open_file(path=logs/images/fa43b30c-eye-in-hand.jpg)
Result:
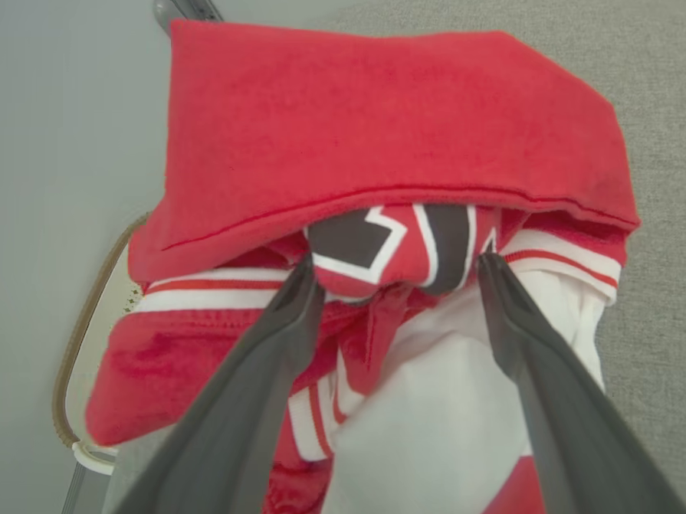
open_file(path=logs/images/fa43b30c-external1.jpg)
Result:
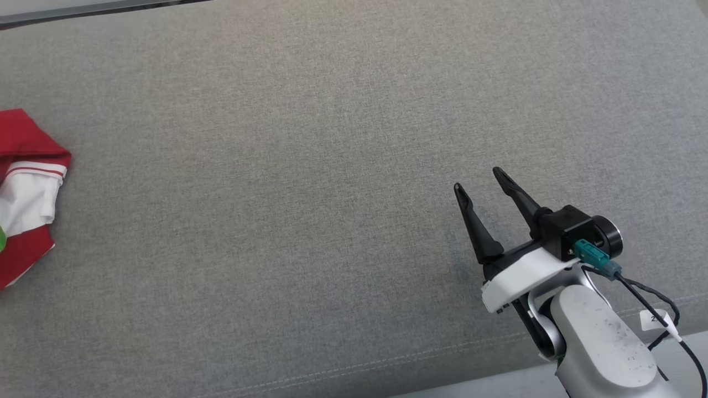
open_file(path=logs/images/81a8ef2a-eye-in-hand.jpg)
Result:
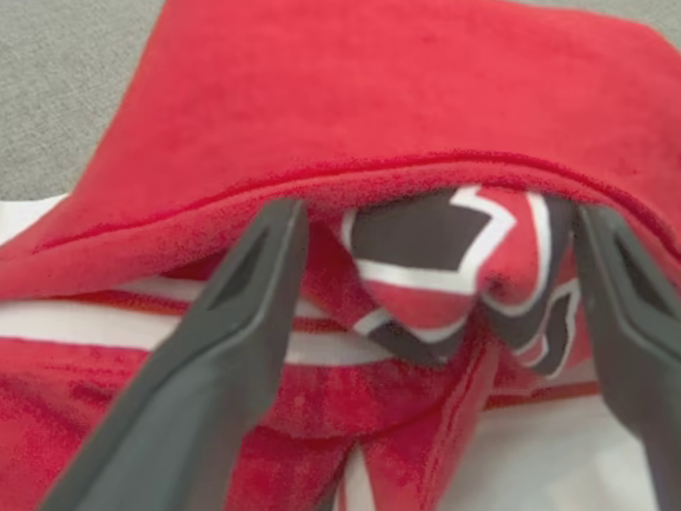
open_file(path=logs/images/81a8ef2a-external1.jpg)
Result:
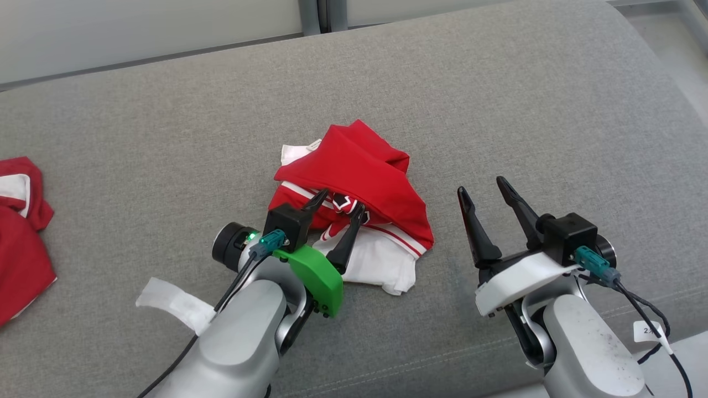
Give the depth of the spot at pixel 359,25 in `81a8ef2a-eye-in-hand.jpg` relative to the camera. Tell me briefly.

The camera is 12.6 cm from the spot at pixel 359,25 in `81a8ef2a-eye-in-hand.jpg`.

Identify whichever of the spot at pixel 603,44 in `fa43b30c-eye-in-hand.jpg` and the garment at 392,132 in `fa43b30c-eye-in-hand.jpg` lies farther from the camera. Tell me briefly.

Probably the spot at pixel 603,44 in `fa43b30c-eye-in-hand.jpg`.

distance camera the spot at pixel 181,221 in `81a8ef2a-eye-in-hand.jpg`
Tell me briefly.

Its depth is about 11.5 cm.

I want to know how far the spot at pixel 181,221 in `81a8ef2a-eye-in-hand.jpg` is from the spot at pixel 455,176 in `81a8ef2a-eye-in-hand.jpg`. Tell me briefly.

roughly 4.6 cm

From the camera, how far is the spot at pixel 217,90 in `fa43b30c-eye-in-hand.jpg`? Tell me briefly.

Depth: 10.6 cm.

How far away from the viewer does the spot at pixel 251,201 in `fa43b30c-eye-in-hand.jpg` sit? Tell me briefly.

About 9.9 cm from the camera.

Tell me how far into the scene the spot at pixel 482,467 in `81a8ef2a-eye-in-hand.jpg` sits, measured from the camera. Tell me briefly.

Estimated at 16.5 cm.

